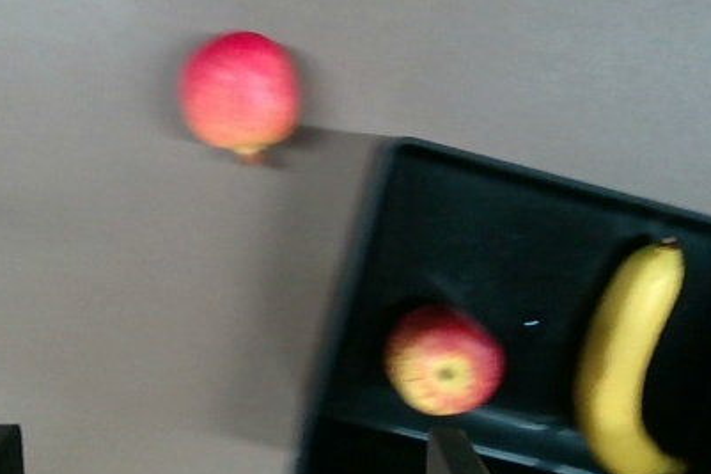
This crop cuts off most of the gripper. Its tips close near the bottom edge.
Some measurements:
- What's the camera's distance to the small red apple at (445, 364)?
- 45.3 centimetres.
- What's the camera's distance to the banana at (635, 308)?
- 47.0 centimetres.
- The banana at (635, 308), left of the hand or right of it?
- Right.
